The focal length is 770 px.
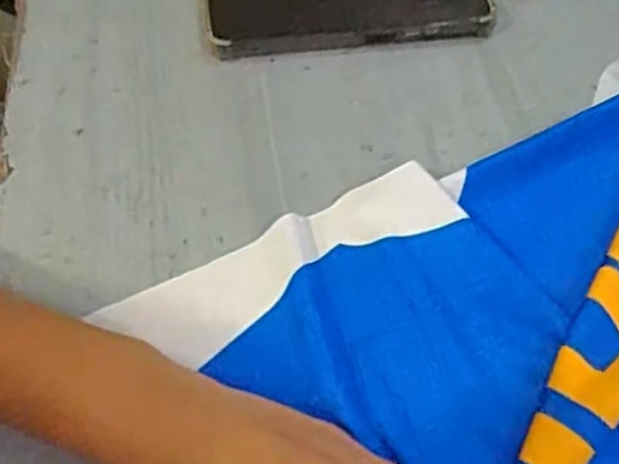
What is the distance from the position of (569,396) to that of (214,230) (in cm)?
17.5

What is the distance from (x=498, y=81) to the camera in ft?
1.389

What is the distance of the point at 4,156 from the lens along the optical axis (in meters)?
0.399

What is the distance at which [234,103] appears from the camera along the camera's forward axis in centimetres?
41.8

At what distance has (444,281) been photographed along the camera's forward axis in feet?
1.125

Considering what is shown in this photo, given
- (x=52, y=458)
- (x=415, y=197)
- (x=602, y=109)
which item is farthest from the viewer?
(x=602, y=109)

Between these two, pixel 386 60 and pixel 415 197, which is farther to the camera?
pixel 386 60

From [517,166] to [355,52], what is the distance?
4.71 inches

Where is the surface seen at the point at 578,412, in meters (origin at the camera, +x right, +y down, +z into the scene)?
(0.104, 0.069, 0.295)

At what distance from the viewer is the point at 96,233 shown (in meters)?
0.370

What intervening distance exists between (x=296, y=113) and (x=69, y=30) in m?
0.154

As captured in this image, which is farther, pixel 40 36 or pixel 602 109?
pixel 40 36

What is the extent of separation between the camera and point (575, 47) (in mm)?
442

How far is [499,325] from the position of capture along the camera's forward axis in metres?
0.332

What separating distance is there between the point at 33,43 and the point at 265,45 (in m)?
0.140

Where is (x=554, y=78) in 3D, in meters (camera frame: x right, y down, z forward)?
(0.138, -0.086, 0.427)

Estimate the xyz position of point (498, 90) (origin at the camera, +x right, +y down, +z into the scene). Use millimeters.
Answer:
(104, -78, 419)

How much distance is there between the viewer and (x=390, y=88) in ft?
1.375

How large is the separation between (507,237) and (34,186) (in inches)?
9.25

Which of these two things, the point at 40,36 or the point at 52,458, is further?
the point at 40,36

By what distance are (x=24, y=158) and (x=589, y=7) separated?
1.117 feet

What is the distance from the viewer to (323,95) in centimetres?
41.9

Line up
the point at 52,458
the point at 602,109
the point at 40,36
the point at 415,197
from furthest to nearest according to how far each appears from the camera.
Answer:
the point at 40,36 → the point at 602,109 → the point at 415,197 → the point at 52,458
